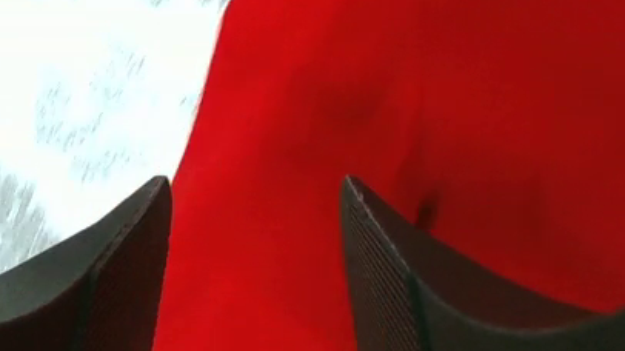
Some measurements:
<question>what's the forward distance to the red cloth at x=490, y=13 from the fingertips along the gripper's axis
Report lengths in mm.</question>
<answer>About 58 mm along the axis.</answer>
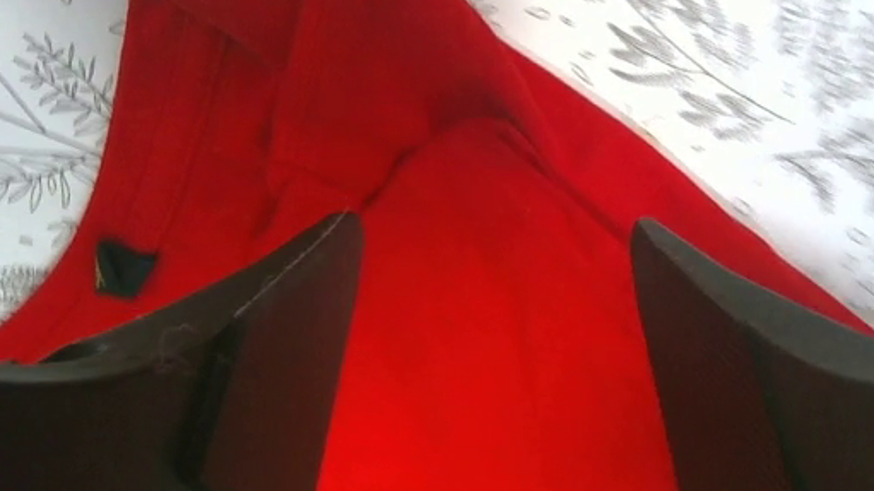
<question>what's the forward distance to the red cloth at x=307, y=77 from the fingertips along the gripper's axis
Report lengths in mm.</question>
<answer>About 47 mm along the axis.</answer>
